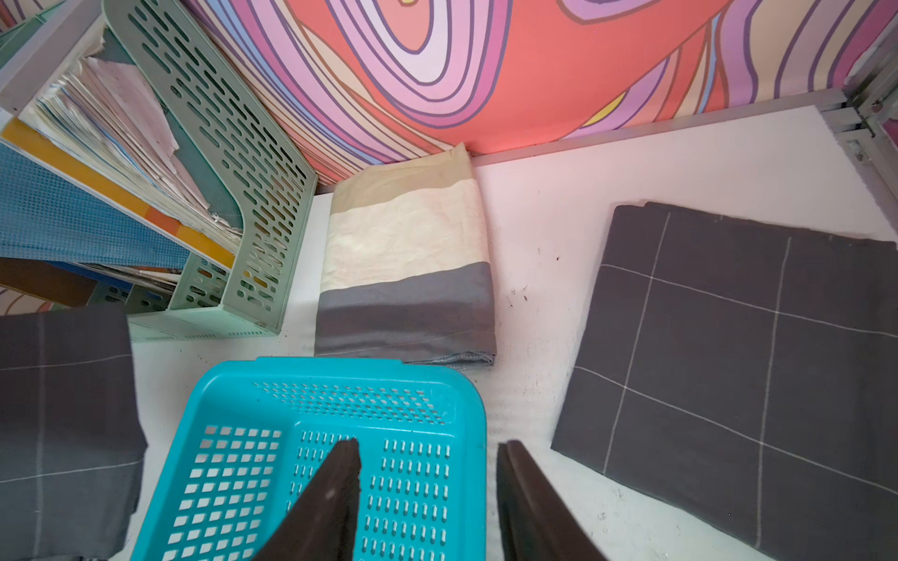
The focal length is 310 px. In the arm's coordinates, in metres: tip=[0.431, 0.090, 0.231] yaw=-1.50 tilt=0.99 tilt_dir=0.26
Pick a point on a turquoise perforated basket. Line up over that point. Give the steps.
Turquoise perforated basket: at (341, 369)
Going straight down, the gripper lands at: (504, 464)
Offset right in the image ≈ -0.113 m
Offset up in the image ≈ 0.061 m
Image right, in the arm's axes = (cos(yaw), sin(yaw)) = (cos(-1.50), sin(-1.50)) = (0.071, -0.997)
Image up, in the arm's axes = (-sin(yaw), cos(yaw)) = (0.997, 0.071)
Move = offset right × image right + offset up × image up = -0.113 × (0.071, -0.997) + 0.061 × (0.997, 0.071) = (0.053, 0.117) m
Target = tip + move = (0.431, 0.090) + (0.053, 0.117) = (0.484, 0.207) m
Length of the move = √(0.053² + 0.117²) = 0.128 m
Already lined up (within 0.02 m)? 0.128 ≥ 0.02, so no
